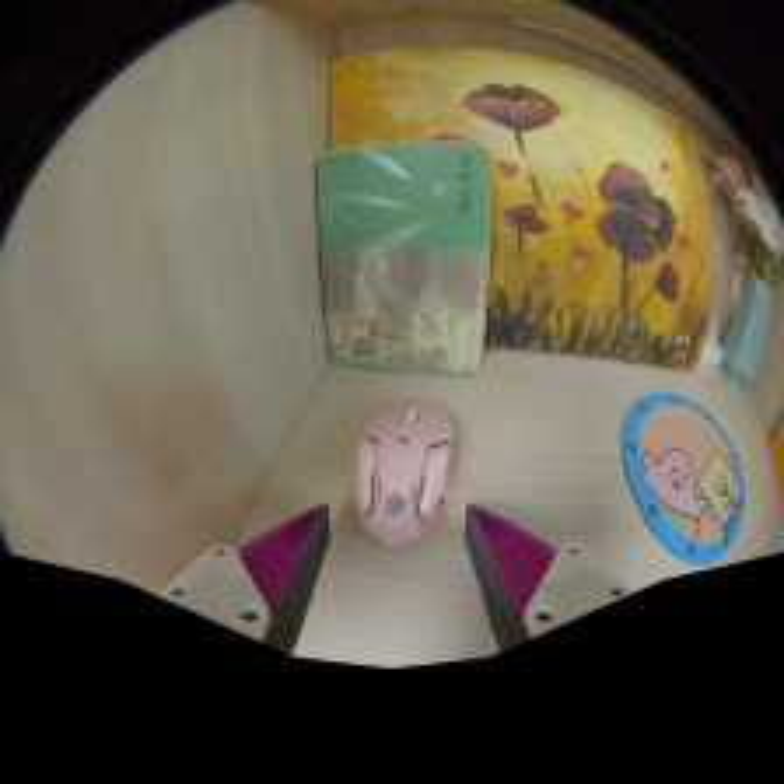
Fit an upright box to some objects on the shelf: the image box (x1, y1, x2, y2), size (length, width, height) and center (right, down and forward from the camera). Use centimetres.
- pink computer mouse: [354, 402, 455, 546], [10.2, 6.3, 4.0], [1.0, 5.6, 20.9] cm

